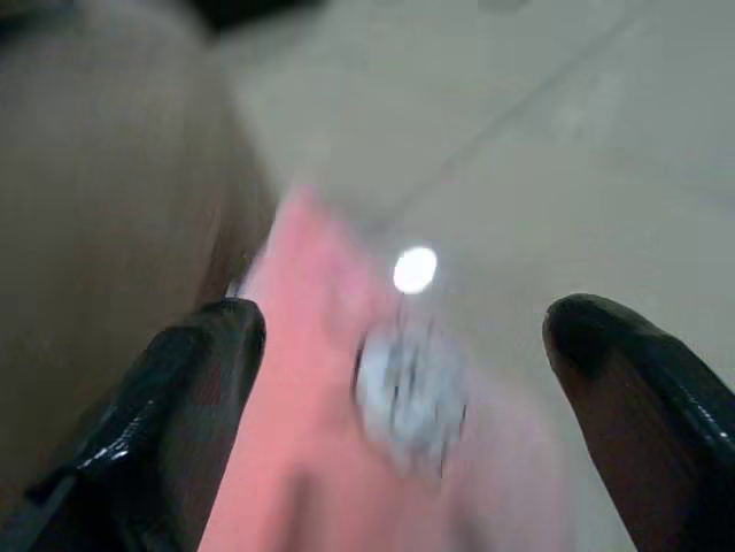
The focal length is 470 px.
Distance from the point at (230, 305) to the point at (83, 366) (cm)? 13cm
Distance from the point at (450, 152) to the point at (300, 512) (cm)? 73cm
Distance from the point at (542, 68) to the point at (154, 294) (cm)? 90cm
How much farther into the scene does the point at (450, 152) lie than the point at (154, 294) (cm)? 60cm
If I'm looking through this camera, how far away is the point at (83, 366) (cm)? 19cm
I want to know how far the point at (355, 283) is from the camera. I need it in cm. 24cm
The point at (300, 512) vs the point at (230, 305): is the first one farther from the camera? yes
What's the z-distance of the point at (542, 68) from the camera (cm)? 90cm
